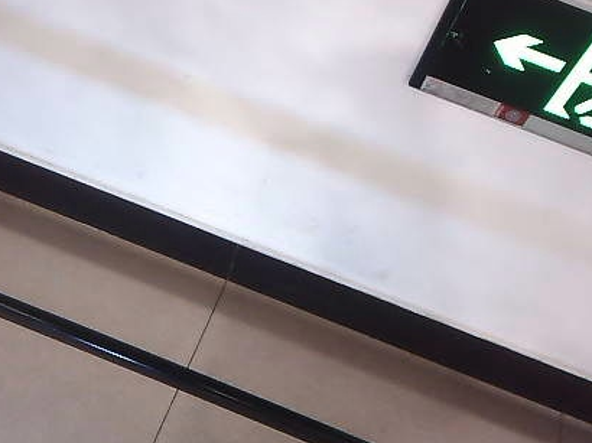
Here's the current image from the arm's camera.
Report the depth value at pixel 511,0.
18.5 inches
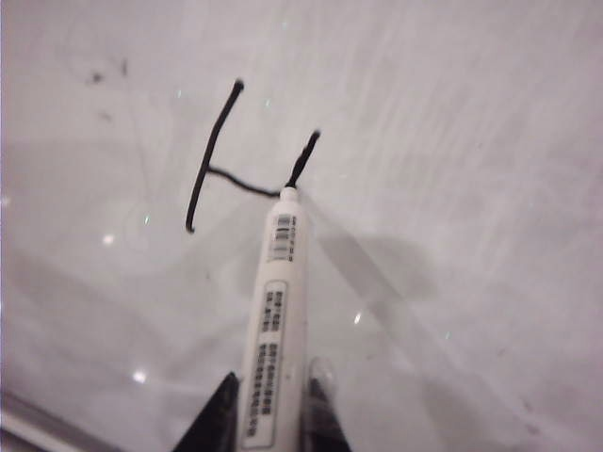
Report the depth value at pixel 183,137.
7.3 inches
